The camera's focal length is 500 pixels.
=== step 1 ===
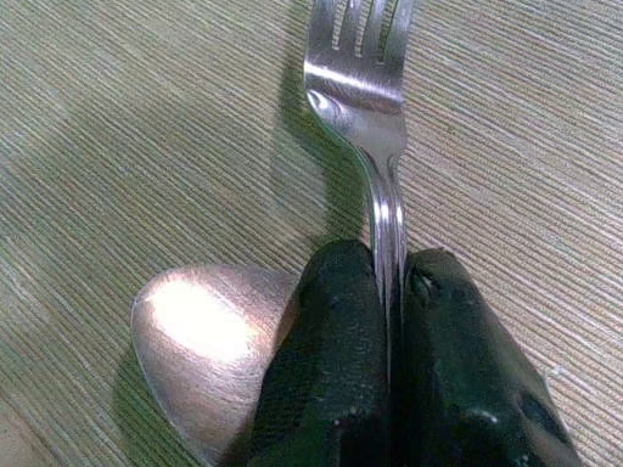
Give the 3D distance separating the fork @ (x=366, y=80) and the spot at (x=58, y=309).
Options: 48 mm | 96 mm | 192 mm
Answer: 96 mm
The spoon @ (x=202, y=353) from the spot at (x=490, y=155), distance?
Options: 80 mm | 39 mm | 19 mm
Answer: 80 mm
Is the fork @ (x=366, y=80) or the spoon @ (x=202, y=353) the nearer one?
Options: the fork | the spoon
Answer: the spoon
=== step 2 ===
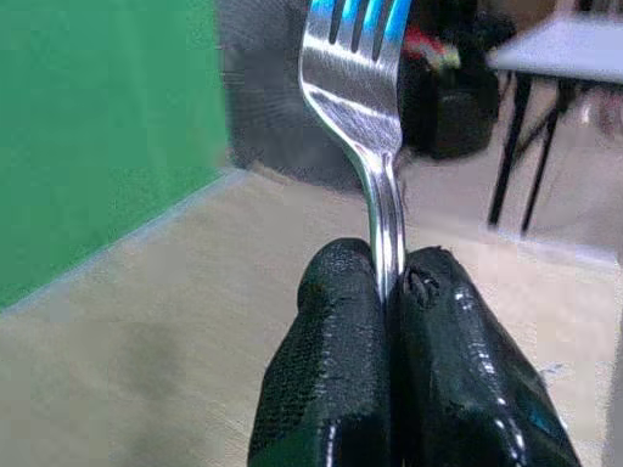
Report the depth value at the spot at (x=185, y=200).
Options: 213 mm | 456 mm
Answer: 456 mm
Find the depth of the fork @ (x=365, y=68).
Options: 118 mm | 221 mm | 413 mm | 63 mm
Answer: 118 mm
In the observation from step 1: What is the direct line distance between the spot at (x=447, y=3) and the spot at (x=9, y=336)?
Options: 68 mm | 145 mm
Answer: 145 mm
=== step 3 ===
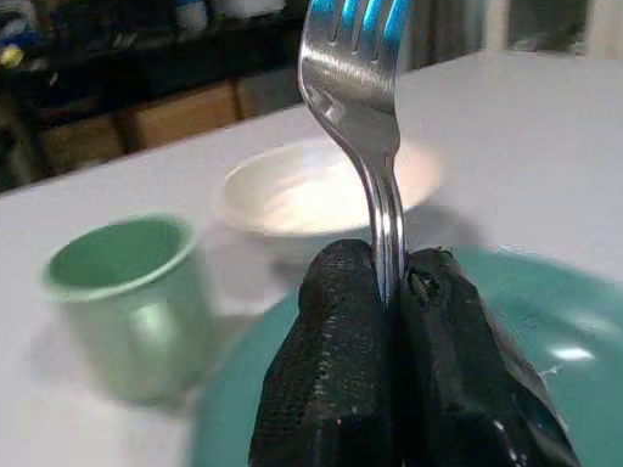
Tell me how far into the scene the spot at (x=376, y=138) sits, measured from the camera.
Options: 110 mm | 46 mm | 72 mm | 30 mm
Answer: 110 mm
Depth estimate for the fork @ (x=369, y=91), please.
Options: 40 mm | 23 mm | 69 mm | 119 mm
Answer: 119 mm
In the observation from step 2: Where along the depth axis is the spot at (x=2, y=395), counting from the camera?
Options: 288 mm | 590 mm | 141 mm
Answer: 288 mm
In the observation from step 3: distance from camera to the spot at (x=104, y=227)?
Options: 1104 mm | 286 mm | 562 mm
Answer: 286 mm
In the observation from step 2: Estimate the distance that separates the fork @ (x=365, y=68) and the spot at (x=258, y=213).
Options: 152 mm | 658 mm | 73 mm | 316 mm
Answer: 316 mm
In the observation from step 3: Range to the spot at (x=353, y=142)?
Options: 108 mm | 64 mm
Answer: 108 mm
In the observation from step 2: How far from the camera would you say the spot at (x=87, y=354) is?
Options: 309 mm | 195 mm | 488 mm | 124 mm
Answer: 309 mm
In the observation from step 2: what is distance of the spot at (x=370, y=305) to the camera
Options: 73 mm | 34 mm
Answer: 73 mm
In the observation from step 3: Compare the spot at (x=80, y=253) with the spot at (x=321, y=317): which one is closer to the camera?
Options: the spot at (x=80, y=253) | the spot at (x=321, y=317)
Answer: the spot at (x=321, y=317)
